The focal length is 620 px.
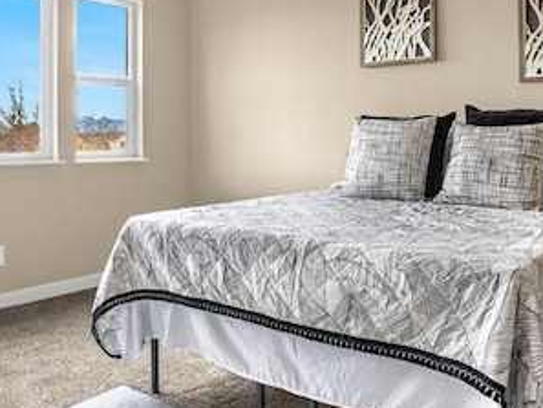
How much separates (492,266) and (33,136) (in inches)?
124

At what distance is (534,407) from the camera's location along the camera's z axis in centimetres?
155

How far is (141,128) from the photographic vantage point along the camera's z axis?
4600mm

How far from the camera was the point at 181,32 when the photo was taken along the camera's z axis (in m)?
4.82

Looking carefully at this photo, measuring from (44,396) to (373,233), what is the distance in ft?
4.81

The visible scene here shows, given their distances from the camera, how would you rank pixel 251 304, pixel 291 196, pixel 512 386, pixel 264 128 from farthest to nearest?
pixel 264 128 > pixel 291 196 > pixel 251 304 > pixel 512 386

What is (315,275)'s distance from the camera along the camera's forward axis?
6.43 ft

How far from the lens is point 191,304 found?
2286 millimetres

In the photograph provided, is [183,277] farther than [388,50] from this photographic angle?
No

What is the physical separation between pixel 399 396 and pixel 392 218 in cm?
85

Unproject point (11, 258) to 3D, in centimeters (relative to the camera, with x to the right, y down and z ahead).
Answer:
(-160, 33, 381)

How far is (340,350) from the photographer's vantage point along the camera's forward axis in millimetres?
1942

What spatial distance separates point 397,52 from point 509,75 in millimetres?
665

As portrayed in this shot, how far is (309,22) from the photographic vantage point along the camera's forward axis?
4.18 metres

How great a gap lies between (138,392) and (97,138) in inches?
89.9

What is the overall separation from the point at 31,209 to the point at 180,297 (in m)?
2.00

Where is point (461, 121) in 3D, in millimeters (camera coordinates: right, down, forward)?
(1064, -472, 3574)

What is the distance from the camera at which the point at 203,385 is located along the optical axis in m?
2.67

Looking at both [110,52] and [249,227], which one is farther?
[110,52]

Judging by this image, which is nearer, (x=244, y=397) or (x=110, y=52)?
(x=244, y=397)

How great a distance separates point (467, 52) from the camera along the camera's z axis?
11.7 feet

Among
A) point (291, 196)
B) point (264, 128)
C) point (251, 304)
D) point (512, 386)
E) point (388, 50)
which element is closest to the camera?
point (512, 386)

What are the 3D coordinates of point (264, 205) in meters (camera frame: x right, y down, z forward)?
(-0.04, 0.00, 2.81)
